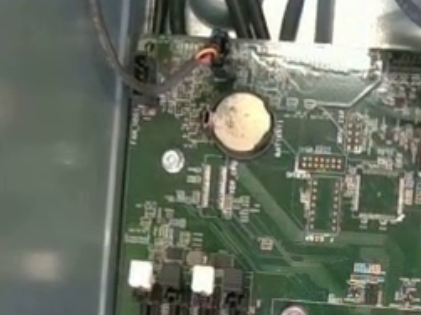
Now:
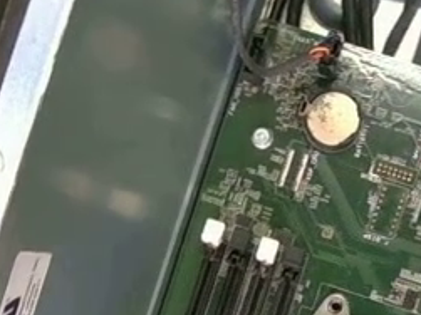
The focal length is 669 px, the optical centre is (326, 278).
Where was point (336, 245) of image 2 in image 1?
[279, 255]
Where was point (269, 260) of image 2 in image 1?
[207, 290]
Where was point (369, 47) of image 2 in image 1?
[265, 37]
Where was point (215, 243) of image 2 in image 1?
[146, 285]
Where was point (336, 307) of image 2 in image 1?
out of view
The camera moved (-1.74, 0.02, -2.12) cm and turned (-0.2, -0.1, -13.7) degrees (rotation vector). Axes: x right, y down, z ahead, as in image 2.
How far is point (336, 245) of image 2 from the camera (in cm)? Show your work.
Same point in image 1: (279, 255)
Lens distortion: small
Without the rotation = (279, 255) rotated by (0.2, 0.1, 13.7) degrees = (287, 242)
Disparity in x = 287 - 336 = -49 px
Pixels from centre = 287 - 326 = -39 px
Depth = (focal length × move right - pixels from centre × move ahead) / disparity = (669 × (-1.74) - (-39) × (-2.12)) / (-49) = (-1164.06 - 82.68) / (-49) = -1246.74 / (-49) = 25.4 cm
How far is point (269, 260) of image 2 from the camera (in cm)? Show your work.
Same point in image 1: (207, 290)
Lens distortion: small
Without the rotation = (207, 290) rotated by (0.2, 0.1, 13.7) degrees = (209, 259)
Disparity in x = 209 - 269 = -60 px
Pixels from centre = 209 - 326 = -117 px
Depth = (focal length × move right - pixels from centre × move ahead) / disparity = (669 × (-1.74) - (-117) × (-2.12)) / (-60) = (-1164.06 - 248.04) / (-60) = -1412.1 / (-60) = 23.5 cm
